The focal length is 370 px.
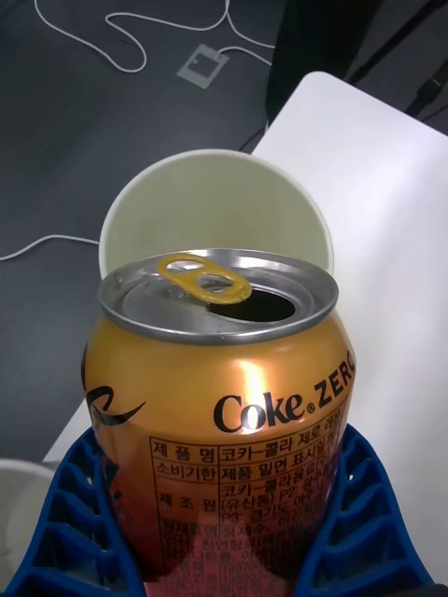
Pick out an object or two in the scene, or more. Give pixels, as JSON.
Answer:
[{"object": "small red-orange drink can", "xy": [225, 410]}]

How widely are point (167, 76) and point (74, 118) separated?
1.526ft

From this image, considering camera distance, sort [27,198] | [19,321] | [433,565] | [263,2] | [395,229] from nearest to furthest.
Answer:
[433,565] < [395,229] < [19,321] < [27,198] < [263,2]

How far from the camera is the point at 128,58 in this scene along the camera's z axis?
1.685m

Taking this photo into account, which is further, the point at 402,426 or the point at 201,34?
the point at 201,34

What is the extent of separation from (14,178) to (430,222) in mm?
1484

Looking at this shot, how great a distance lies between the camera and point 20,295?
4.284 ft

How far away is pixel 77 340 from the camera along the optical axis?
126.9 cm

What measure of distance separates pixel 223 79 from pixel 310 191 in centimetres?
134.8

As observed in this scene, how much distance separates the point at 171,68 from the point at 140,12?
39.7 cm

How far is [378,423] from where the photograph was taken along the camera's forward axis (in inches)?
20.88

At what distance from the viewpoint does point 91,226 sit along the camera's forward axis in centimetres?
139.9

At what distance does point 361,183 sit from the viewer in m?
0.645

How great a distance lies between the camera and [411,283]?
59.8cm

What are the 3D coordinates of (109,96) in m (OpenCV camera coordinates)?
(-0.499, -0.903, 1.608)

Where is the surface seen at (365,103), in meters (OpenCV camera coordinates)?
(0.276, -0.382, 0.703)

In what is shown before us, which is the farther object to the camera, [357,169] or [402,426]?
[357,169]

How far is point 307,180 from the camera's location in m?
0.637
